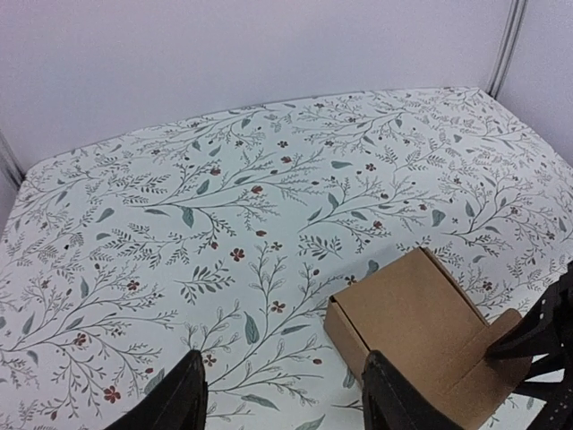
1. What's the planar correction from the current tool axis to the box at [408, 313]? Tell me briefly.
Go 103 millimetres right and 87 millimetres down.
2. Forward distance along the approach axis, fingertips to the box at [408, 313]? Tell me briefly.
111 millimetres in the pointing direction.
